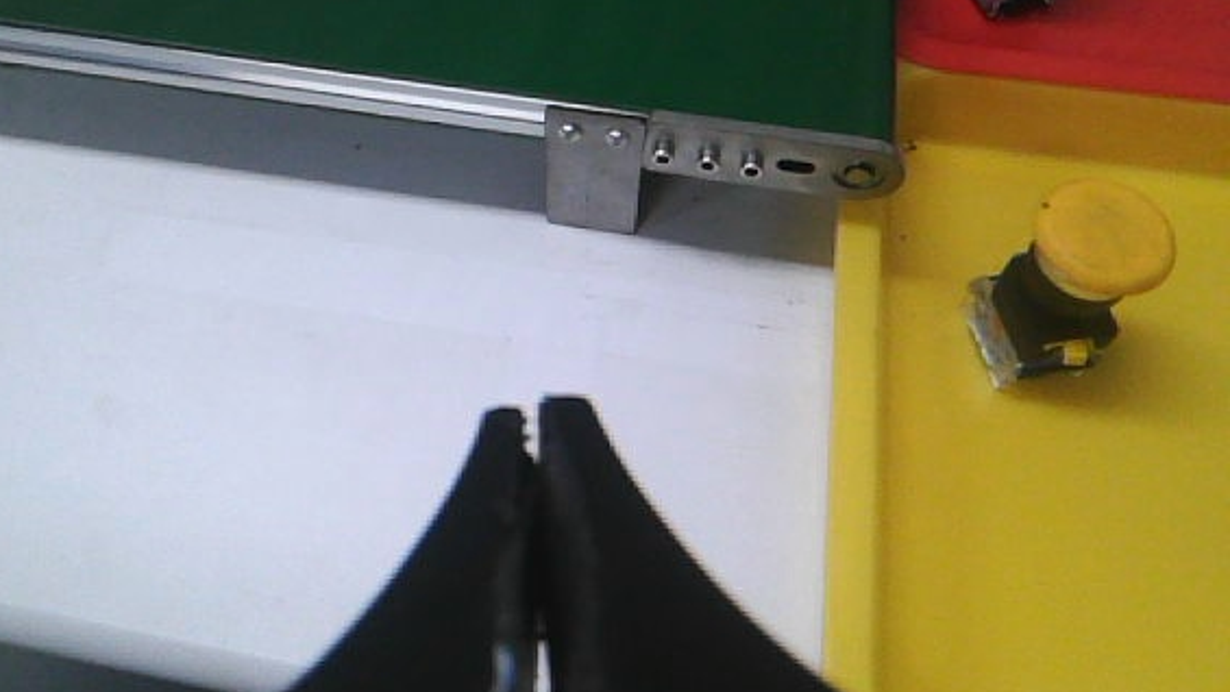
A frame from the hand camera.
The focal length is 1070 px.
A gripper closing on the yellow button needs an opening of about 0.037 meters.
